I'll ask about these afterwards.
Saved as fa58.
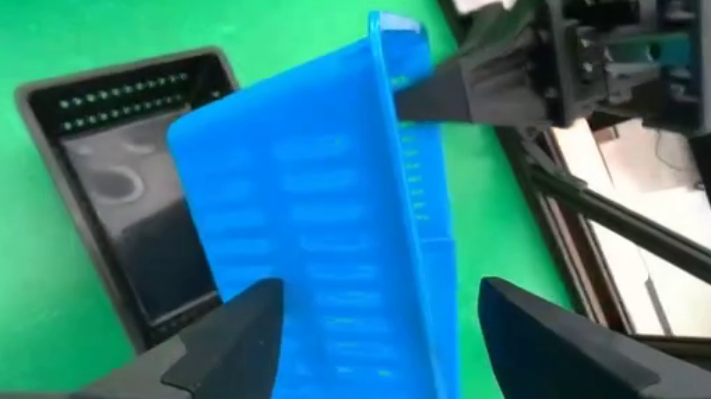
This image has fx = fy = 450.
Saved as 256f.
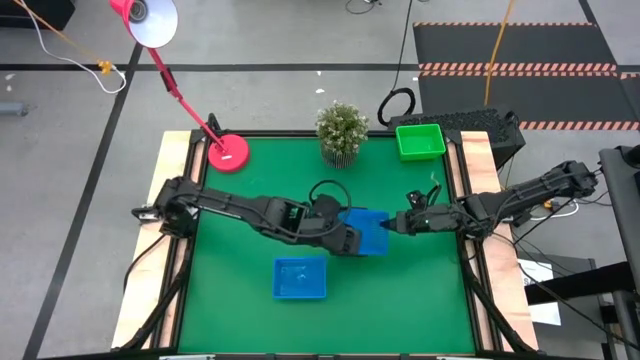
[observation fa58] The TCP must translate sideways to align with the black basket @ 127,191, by 14.7 centimeters to the left.
